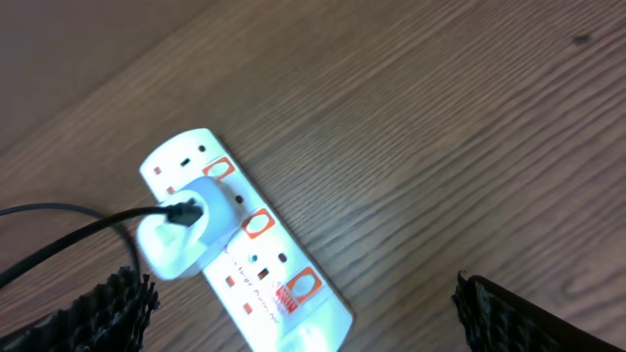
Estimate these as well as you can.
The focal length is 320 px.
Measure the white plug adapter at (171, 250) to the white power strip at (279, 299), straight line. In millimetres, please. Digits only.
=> 77
